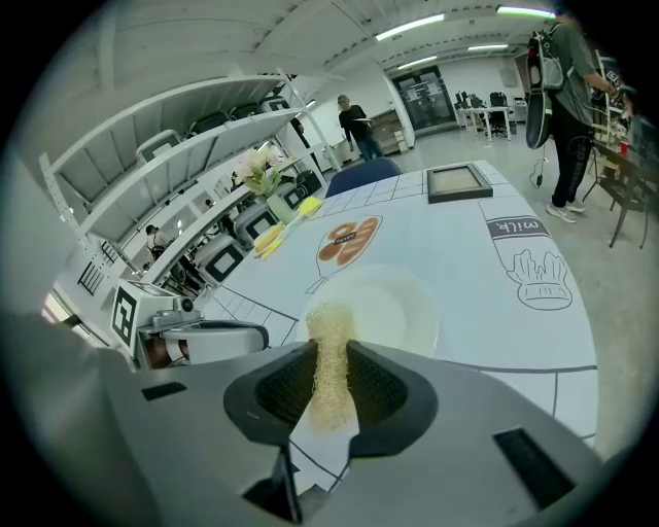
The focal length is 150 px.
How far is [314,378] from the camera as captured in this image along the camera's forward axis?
0.096 metres

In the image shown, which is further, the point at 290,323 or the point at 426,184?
the point at 426,184

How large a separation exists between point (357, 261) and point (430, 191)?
19.3 centimetres

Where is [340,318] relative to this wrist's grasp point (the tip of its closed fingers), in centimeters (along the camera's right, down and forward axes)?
(1.2, -1.5, 0.1)

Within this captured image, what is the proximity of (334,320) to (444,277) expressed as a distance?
12.6 cm

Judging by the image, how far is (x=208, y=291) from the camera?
0.931 m

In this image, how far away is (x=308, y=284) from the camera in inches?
9.97

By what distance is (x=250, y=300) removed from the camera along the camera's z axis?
0.317m

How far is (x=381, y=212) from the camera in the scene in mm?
300

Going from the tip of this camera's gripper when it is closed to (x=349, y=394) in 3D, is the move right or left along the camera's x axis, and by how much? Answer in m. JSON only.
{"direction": "right", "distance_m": 0.019}

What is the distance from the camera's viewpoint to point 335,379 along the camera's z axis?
95 mm

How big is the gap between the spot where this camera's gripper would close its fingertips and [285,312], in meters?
0.144

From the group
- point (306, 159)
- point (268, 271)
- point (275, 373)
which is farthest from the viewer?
point (306, 159)

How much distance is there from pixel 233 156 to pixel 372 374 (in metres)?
1.874

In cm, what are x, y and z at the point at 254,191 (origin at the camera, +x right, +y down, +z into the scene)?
(-27.1, -25.5, 47.6)

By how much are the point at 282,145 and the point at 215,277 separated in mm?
1726

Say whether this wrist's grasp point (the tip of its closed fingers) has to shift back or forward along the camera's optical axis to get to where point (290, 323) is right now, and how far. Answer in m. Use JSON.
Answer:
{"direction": "forward", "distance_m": 0.104}

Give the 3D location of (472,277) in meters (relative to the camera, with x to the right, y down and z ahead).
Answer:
(0.140, 0.012, 0.127)

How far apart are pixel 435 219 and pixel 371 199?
0.199 meters

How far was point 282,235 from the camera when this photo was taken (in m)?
0.474

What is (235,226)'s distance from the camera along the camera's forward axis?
3.359ft

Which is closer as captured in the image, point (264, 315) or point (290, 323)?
point (290, 323)

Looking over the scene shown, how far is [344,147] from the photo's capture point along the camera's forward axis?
12.917 ft

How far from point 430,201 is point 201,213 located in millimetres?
5427

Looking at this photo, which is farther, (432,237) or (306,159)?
(306,159)

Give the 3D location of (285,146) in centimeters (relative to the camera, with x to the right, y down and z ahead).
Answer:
(-58.4, -146.1, 159.2)

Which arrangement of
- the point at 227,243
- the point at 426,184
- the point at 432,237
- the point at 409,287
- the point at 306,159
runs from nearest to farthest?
the point at 409,287
the point at 432,237
the point at 426,184
the point at 227,243
the point at 306,159
